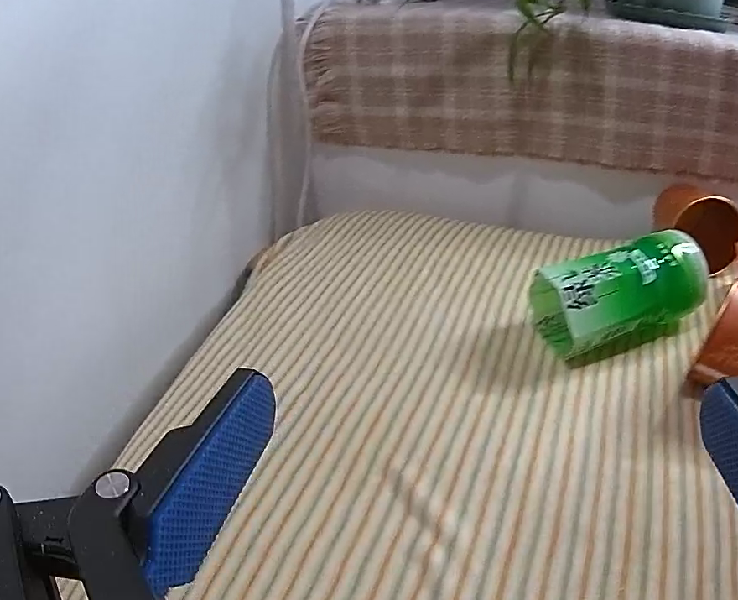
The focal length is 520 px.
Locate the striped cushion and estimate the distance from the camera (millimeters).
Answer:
(397,497), 251 millimeters

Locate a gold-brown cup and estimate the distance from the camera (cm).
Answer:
(704, 225), 36.5 cm

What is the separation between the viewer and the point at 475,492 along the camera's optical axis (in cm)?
24.6

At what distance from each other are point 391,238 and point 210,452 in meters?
0.392

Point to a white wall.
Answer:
(18,121)

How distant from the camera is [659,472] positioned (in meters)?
0.233

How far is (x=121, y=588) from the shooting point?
57 mm

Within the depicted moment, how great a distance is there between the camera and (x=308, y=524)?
0.241m

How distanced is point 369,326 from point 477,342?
0.077 metres

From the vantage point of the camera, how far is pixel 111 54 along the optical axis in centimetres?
28.7

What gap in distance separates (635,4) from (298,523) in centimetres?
52.4

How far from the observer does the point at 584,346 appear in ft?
0.983

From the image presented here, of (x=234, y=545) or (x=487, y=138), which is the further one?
(x=487, y=138)

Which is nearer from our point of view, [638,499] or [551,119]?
[638,499]

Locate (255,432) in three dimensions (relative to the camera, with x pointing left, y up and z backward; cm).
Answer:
(2.5, -2.9, -10.8)

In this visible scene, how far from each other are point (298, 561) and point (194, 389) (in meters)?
0.143

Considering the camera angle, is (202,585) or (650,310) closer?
(202,585)

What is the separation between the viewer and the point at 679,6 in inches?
15.05

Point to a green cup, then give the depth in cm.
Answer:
[619, 301], 29.1 cm

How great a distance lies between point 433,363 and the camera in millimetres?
330

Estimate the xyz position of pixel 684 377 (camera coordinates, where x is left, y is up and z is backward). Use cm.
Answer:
(-19.7, -5.5, -28.4)

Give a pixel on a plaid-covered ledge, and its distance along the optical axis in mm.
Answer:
(606, 103), 387 mm
